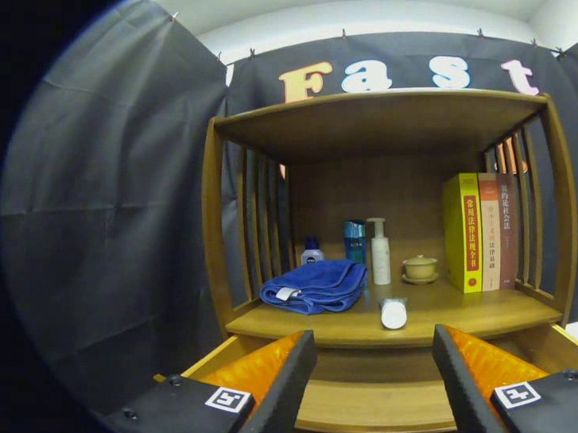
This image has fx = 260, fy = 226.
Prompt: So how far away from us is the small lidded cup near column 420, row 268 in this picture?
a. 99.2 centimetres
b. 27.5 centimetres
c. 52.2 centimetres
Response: c. 52.2 centimetres

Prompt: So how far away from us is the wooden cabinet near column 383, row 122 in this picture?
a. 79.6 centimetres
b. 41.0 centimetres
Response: b. 41.0 centimetres

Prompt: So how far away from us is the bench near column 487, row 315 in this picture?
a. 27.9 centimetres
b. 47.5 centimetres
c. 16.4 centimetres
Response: a. 27.9 centimetres

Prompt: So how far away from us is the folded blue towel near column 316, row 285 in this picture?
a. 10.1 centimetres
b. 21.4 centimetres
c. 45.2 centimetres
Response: c. 45.2 centimetres

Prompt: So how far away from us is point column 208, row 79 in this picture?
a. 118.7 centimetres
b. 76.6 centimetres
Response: a. 118.7 centimetres

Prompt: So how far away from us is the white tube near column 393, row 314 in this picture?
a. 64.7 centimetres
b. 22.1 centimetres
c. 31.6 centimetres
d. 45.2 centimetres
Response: c. 31.6 centimetres

